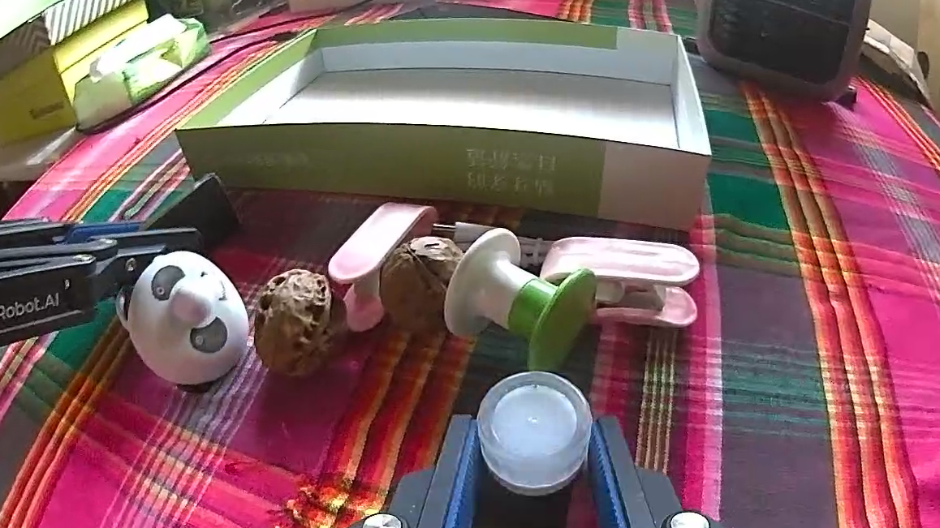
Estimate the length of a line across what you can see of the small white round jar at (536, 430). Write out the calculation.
Actual span ≈ 3.1 cm
Endpoints: (526, 371), (547, 494)
Apparent span = √((547 − 526)² + (494 − 371)²) = 125 px
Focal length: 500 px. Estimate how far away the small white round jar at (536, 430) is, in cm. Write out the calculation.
Depth = focal length × actual span ÷ apparent span = 500 × 3.1 ÷ 125 = 12.4 cm
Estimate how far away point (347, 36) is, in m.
0.282
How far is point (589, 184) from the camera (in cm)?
17.8
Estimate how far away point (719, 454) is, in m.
0.126
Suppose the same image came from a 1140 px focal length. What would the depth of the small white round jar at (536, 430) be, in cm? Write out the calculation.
Depth = focal length × actual span ÷ apparent span = 1140 × 3.1 ÷ 125 = 28.3 cm
